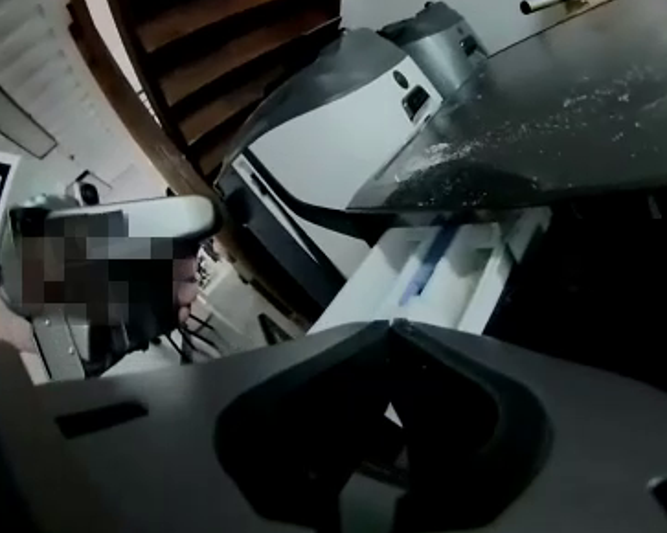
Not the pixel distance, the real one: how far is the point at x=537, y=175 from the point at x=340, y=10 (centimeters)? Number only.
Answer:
192.5
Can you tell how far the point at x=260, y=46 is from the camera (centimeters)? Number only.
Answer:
120.5
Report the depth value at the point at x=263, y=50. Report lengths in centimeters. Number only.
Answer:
121.8
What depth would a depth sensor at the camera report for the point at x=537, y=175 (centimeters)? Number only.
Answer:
12.5
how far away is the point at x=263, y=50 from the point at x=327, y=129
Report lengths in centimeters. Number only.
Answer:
119.9
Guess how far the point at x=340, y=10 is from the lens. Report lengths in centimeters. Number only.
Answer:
128.1
